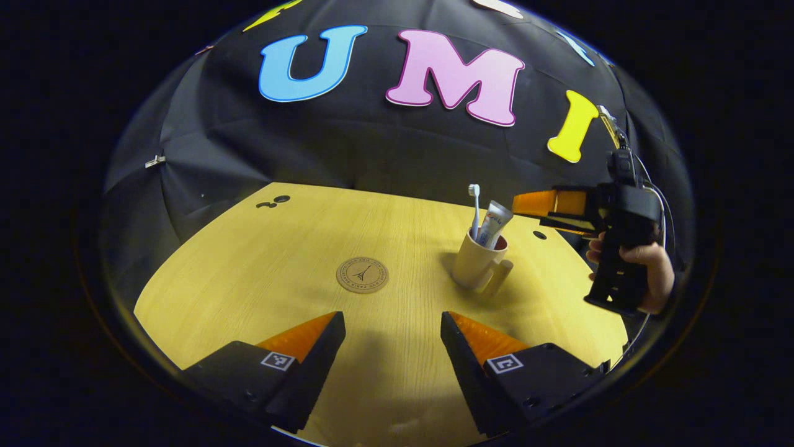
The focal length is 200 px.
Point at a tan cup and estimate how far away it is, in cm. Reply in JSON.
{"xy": [481, 269], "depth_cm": 29.7}
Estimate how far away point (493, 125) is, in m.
0.426
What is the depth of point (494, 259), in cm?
28.0
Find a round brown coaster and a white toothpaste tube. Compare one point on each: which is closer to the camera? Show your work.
Round brown coaster: at (362, 274), depth ~ 33.4 cm
White toothpaste tube: at (500, 215), depth ~ 25.3 cm
Comparison: 25.3 < 33.4
Answer: white toothpaste tube
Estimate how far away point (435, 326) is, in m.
0.255
